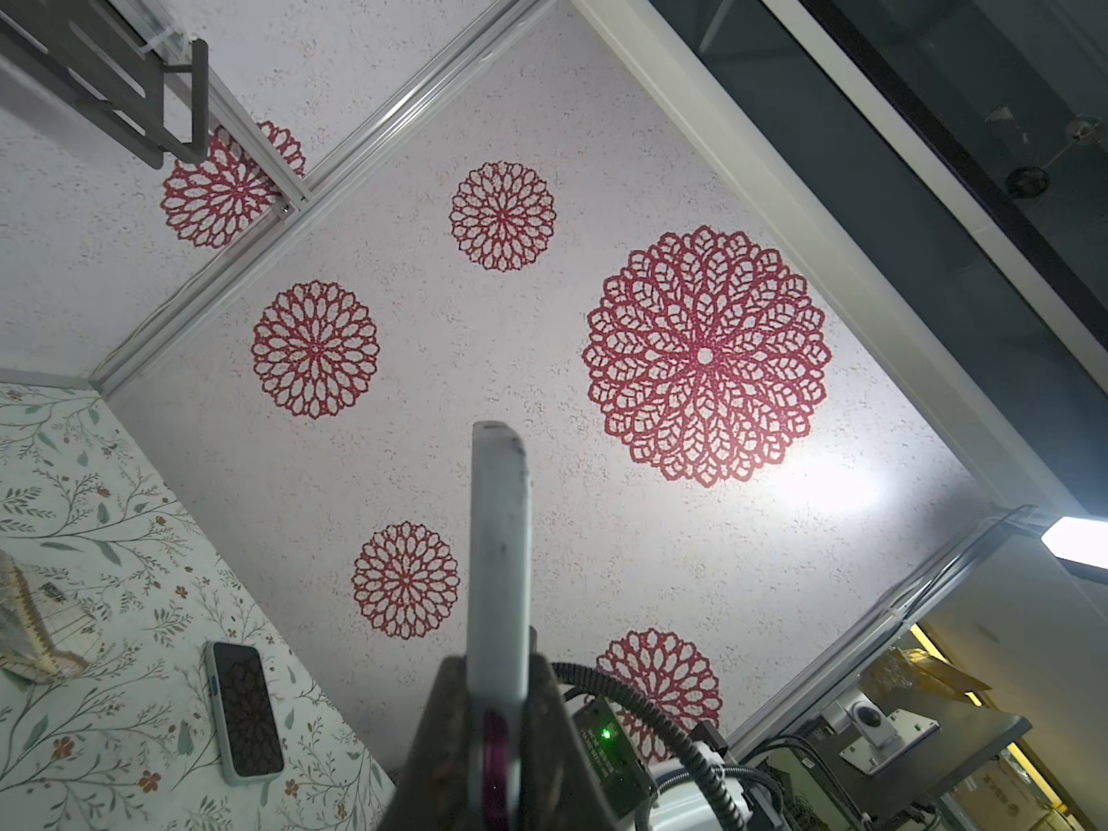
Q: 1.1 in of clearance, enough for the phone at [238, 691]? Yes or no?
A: no
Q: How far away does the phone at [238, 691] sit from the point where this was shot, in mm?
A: 527 mm
